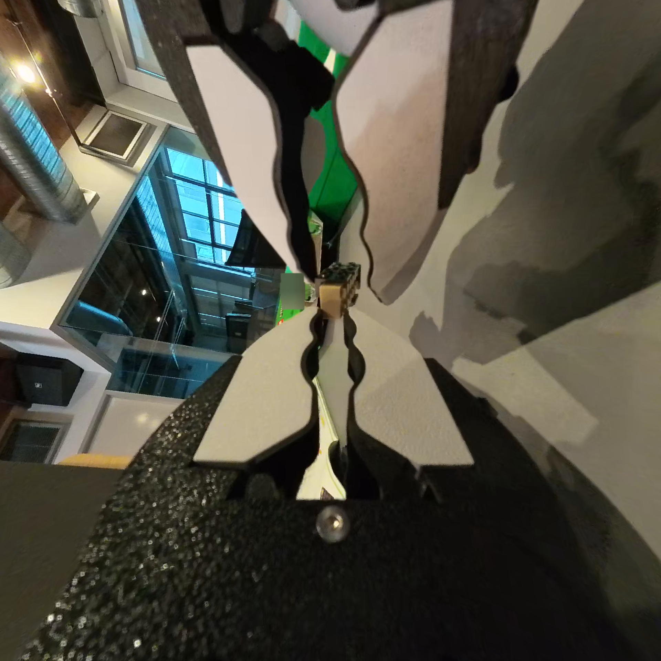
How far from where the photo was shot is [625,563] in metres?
0.072

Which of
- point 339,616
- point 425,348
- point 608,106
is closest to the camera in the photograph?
point 339,616

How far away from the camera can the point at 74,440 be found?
3036 millimetres

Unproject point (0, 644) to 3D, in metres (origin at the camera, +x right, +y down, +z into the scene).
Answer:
(-0.400, 0.381, 0.336)

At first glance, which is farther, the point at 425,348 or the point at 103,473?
the point at 103,473

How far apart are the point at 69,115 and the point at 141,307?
2.577 m

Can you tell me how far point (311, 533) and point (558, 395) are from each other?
0.314ft

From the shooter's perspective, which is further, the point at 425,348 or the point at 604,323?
the point at 425,348

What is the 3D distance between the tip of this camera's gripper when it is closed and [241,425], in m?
0.083

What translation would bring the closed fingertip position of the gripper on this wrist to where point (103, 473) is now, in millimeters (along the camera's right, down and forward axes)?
(-346, 226, 279)

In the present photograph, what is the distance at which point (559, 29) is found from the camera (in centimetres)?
12.3

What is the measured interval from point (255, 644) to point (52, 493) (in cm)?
58.1

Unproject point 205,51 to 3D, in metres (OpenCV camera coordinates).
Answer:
(-0.035, -0.078, 0.077)

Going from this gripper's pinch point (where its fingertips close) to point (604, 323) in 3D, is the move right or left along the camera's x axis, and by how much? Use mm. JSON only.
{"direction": "right", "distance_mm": 85}

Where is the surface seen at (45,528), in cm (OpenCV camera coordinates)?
(-39.9, 27.8, 38.9)

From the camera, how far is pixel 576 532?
0.083 m

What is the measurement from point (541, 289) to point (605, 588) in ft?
0.305

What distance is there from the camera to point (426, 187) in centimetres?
7.6

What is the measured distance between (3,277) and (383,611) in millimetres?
3473

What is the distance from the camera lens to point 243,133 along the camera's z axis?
90mm

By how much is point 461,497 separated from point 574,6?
19.9 cm

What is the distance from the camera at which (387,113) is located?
68mm

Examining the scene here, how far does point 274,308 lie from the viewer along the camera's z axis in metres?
4.294

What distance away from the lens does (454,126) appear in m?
0.064

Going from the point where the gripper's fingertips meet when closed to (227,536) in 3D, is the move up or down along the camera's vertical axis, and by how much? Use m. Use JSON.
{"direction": "down", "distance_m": 0.044}

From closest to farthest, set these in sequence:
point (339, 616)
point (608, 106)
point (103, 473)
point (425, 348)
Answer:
point (339, 616) → point (608, 106) → point (425, 348) → point (103, 473)

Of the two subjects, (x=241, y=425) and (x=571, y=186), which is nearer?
(x=241, y=425)
